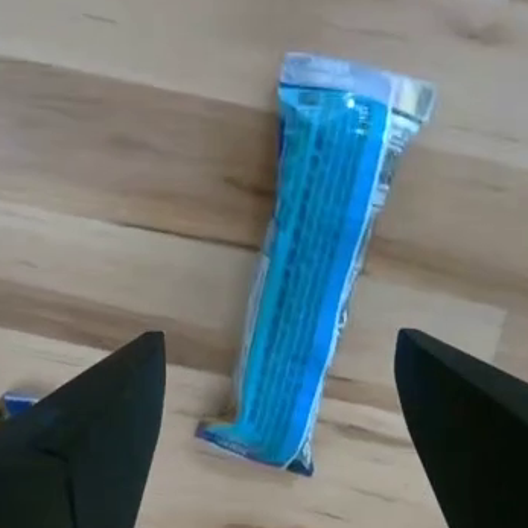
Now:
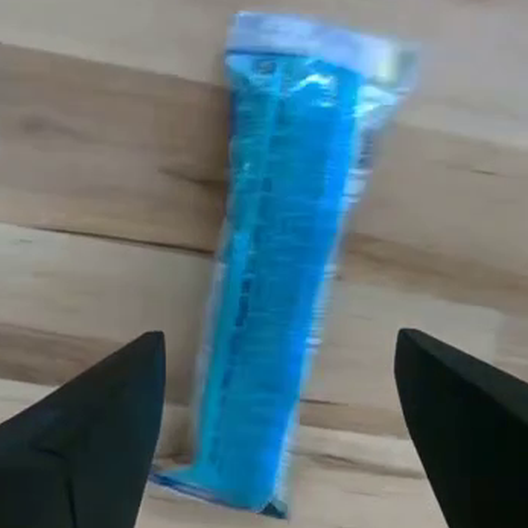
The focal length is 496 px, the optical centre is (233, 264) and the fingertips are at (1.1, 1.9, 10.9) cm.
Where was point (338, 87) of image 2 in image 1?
[369, 116]
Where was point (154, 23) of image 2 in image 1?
[221, 60]
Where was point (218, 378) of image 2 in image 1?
[259, 351]
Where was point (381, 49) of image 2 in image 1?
[405, 86]
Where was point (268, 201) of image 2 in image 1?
[306, 208]
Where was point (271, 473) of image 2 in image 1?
[300, 436]
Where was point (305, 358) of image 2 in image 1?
[332, 340]
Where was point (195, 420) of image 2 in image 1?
[239, 386]
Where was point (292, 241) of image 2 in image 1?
[325, 241]
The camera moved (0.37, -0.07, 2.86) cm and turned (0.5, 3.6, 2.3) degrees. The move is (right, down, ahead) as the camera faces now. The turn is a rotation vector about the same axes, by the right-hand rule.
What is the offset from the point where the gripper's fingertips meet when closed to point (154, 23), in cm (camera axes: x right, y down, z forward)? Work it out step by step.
Match in image 1: (221, 60)
Lens distortion: small
Corrected for the turn = (221, 60) rotated by (-0.5, -3.6, -2.3) degrees = (182, 66)
Parallax in y = 66 - 23 = 43 px
Pixels from centre = 66 - 264 = -198 px
Depth = (focal length · move down - pixels from centre · move ahead) / parallax = (496 · (-0.07) - (-198) · 2.86) / 43 = (-34.72 - (-566.28)) / 43 = 531.56 / 43 = 12.4 cm
Right of the camera = (x - centre x) · depth / focal length = (154 - 233) · 12.4 / 496 = -2.0 cm
Down from the camera = (y - centre y) · depth / focal length = (23 - 264) · 12.4 / 496 = -6.0 cm
From the fingertips = (right, down, depth) - fingertips = (-2.0, -6.0, 12.4) - (1.1, 1.9, 10.9) = (-3.1, -7.9, 1.5) cm
Between the fingers? no
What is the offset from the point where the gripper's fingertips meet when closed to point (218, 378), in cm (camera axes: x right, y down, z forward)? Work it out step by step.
Match in image 1: (259, 351)
Lens distortion: small
Corrected for the turn = (259, 351) rotated by (-0.5, -3.6, -2.3) degrees = (231, 355)
Parallax in y = 355 - 378 = -23 px
Pixels from centre = 355 - 264 = 91 px
Depth = (focal length · move down - pixels from centre · move ahead) / parallax = (496 · (-0.07) - 91 · 2.86) / (-23) = (-34.72 - 260.26) / (-23) = -294.98 / (-23) = 12.8 cm
Right of the camera = (x - centre x) · depth / focal length = (218 - 233) · 12.8 / 496 = -0.4 cm
Down from the camera = (y - centre y) · depth / focal length = (378 - 264) · 12.8 / 496 = 2.9 cm
From the fingertips = (right, down, depth) - fingertips = (-0.4, 2.9, 12.8) - (1.1, 1.9, 10.9) = (-1.5, 1.0, 1.9) cm
Between the fingers? maybe
